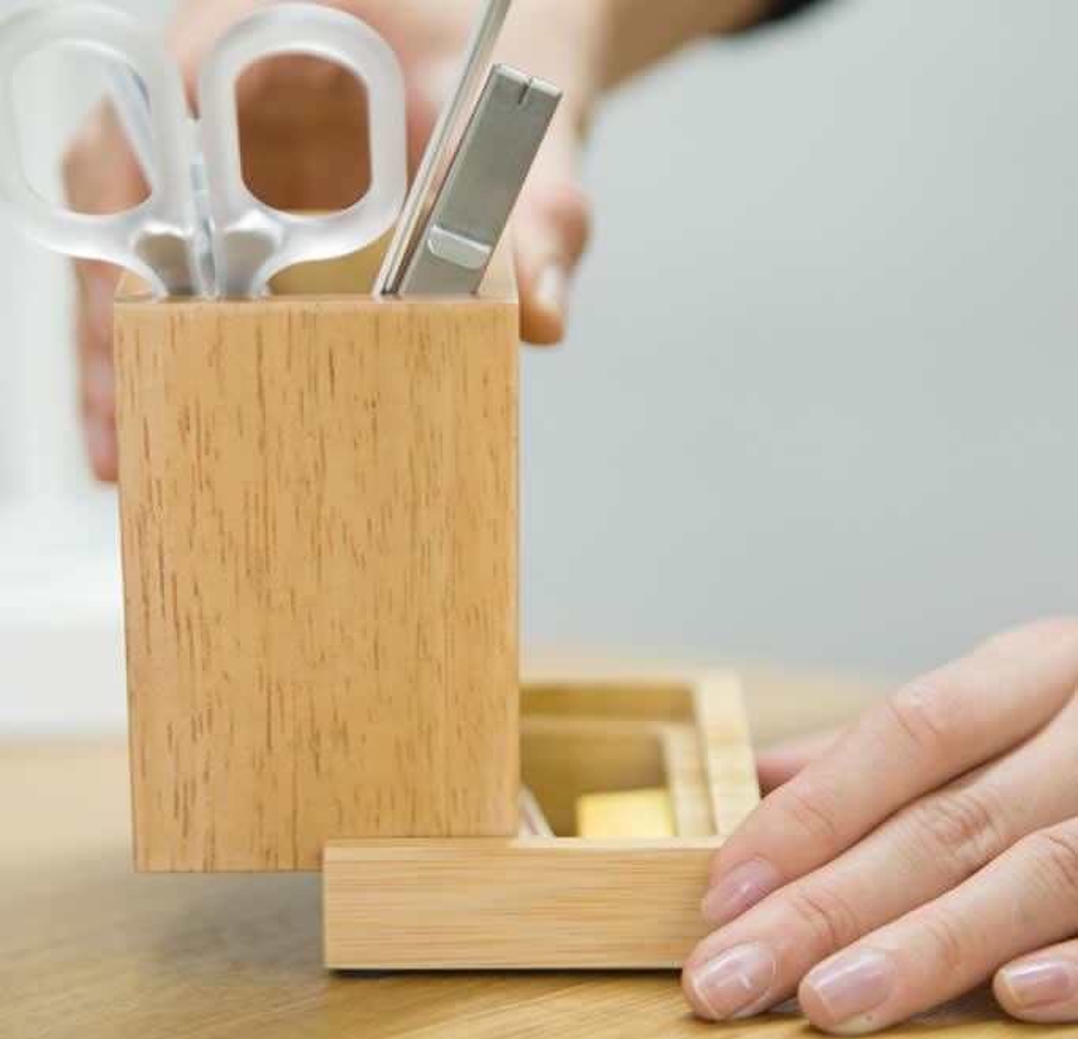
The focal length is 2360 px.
the bamboo desk organizer length estimate - 14cm
the stainless steel tool @ (x=481, y=185) distance to camera - 39cm
